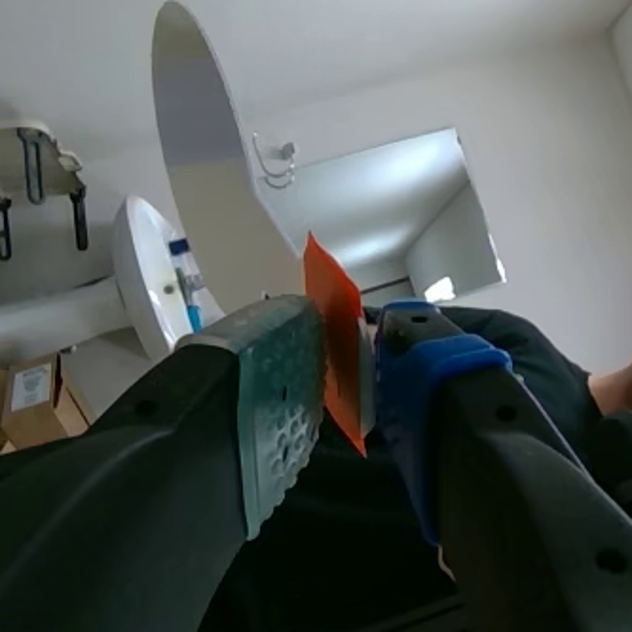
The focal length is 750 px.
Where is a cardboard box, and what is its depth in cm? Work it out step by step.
Pixel: (40, 412)
Edge pixels: (2, 411), (73, 393)
Span in the image = √((73 − 2)² + (411 − 393)²) = 73 px
Physical span ≈ 19.5 cm
Depth = focal length × physical span ÷ span in the image = 750 × 19.5 ÷ 73 = 200.3 cm
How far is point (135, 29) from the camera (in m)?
1.798
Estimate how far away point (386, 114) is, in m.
2.605
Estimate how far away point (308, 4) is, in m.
1.920
